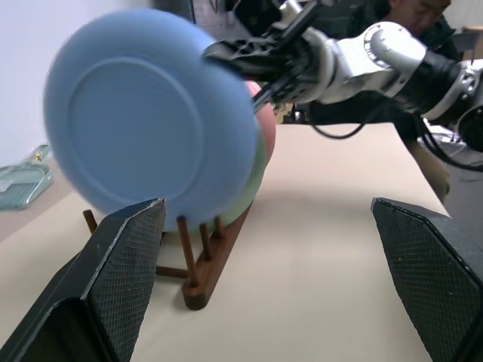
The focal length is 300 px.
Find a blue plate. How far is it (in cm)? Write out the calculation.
Location: (148, 121)
Edge pixels: (83, 27), (215, 215)
Apparent size = √((215 − 83)² + (215 − 27)²) = 230 px
Actual size ≈ 16.8 cm
Depth = focal length × actual size ÷ apparent size = 300 × 16.8 ÷ 230 = 21.9 cm
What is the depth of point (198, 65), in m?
0.199
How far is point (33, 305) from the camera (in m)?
0.058
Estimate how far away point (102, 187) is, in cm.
24.3
